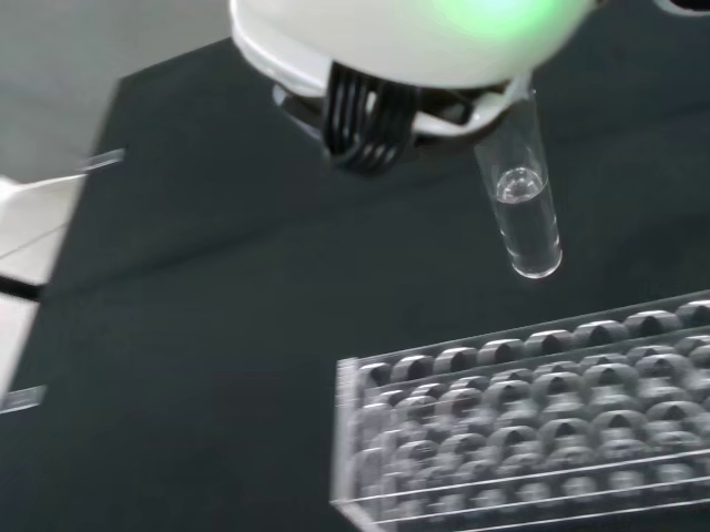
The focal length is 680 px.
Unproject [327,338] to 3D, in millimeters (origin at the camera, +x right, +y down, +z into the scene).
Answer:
(-22, 52, 489)

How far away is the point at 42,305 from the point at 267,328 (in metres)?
0.249

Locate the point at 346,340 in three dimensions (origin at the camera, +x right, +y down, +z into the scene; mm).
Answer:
(-8, 53, 482)

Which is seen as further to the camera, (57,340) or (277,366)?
(57,340)

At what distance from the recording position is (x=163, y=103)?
0.765 metres

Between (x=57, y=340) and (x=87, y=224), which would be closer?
(x=57, y=340)

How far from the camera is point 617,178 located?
481mm

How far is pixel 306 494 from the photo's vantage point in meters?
0.423

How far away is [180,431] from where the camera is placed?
1.598 feet

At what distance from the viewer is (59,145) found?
1178mm

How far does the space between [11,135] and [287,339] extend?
0.902 metres

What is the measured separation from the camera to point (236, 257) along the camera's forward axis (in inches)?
22.59

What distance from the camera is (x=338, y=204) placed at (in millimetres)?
567

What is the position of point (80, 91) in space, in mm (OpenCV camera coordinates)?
(-430, -273, 1060)

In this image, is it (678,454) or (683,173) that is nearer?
(678,454)

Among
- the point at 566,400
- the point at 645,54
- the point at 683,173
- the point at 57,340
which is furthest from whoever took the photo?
the point at 57,340

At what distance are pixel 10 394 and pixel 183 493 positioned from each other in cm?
21.6

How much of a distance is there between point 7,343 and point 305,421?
410 mm

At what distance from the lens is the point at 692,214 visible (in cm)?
44.3

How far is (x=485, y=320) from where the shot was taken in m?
0.452

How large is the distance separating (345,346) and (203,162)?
0.288 meters

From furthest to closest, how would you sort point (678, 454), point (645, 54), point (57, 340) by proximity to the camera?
point (57, 340), point (645, 54), point (678, 454)
